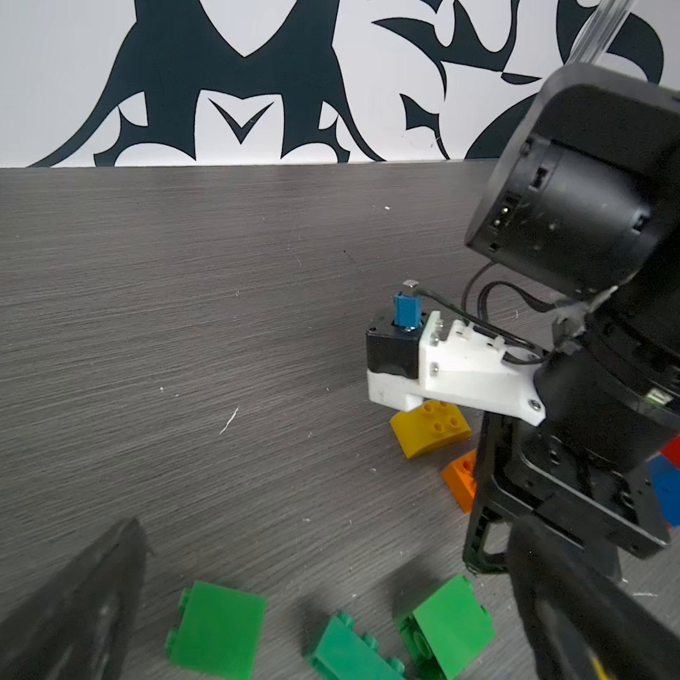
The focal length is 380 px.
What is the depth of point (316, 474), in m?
0.275
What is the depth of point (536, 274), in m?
0.148
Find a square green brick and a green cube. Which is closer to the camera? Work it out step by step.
Square green brick: pixel (213, 641), depth ≈ 18.1 cm
Green cube: pixel (443, 629), depth ≈ 20.7 cm
Comparison: 18.1 < 20.7
Closer: square green brick
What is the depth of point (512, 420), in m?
0.185
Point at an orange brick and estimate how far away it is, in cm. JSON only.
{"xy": [459, 471], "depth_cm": 28.5}
